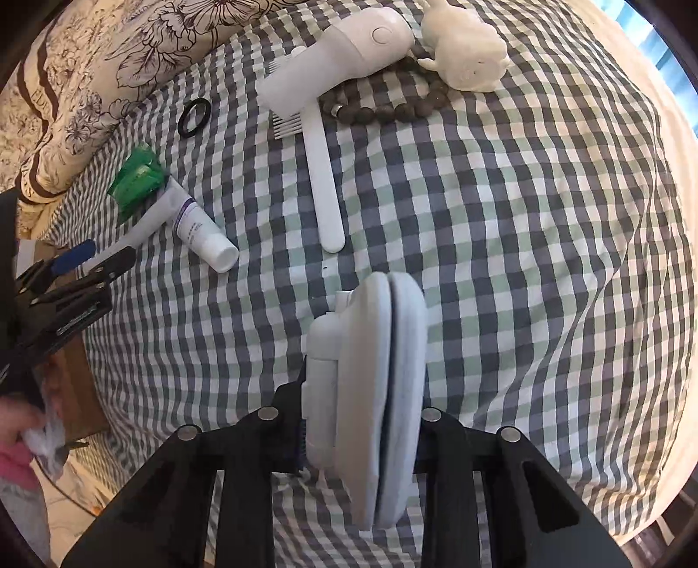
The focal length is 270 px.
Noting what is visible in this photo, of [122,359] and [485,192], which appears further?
[122,359]

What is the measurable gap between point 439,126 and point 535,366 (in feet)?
0.46

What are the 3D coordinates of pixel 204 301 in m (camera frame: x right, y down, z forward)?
(-0.093, 0.006, 0.156)

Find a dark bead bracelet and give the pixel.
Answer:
(388, 109)

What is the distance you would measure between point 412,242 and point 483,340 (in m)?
0.06

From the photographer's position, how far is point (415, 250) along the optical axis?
0.421 ft

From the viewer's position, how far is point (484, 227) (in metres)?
0.12

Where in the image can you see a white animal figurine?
(467, 53)

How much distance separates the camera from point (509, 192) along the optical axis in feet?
0.39

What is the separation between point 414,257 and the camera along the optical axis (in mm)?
129

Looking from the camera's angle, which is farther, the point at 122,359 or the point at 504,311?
the point at 122,359

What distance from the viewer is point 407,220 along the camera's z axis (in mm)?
128

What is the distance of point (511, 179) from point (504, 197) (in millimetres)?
13

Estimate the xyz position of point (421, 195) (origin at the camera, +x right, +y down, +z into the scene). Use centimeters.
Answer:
(3.7, -4.9, 12.6)

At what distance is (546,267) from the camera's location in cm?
11.5

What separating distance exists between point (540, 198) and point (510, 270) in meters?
0.05

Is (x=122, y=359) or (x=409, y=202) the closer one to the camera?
(x=409, y=202)

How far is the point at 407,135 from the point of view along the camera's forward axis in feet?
0.41

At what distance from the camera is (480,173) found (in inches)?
4.73
